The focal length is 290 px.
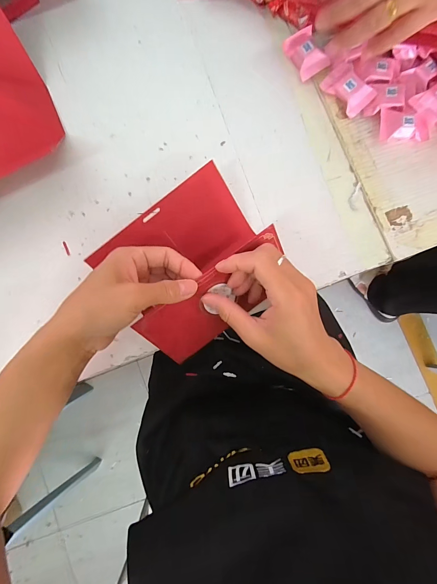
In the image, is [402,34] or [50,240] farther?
[50,240]

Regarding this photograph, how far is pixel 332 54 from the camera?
13.13 inches

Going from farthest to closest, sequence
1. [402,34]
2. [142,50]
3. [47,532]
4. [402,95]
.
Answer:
1. [47,532]
2. [142,50]
3. [402,95]
4. [402,34]

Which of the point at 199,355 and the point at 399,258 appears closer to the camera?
the point at 399,258

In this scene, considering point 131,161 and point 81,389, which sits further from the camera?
point 81,389

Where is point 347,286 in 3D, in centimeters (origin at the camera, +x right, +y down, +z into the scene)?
(46.5, -1.9, 105.3)

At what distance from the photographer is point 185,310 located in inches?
10.84

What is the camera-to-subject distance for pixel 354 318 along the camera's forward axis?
104.6 centimetres

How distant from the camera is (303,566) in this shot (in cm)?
18.6

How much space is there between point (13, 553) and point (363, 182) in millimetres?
1570

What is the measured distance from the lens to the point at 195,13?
356mm

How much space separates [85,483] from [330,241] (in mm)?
1332

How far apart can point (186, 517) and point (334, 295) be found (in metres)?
0.945

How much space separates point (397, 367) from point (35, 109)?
1.157 m

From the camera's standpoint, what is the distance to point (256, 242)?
0.858 feet

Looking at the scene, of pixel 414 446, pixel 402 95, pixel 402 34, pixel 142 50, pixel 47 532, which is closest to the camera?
pixel 402 34

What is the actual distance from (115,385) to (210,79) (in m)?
1.064

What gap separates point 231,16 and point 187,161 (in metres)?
0.184

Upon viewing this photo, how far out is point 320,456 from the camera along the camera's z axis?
26.8 cm

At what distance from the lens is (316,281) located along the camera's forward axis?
32.3cm

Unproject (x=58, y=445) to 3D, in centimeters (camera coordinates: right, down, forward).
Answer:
(-61.3, 58.8, 112.6)

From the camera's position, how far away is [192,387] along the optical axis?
1.418ft

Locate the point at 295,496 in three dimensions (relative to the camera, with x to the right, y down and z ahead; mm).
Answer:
(59, 157, 226)
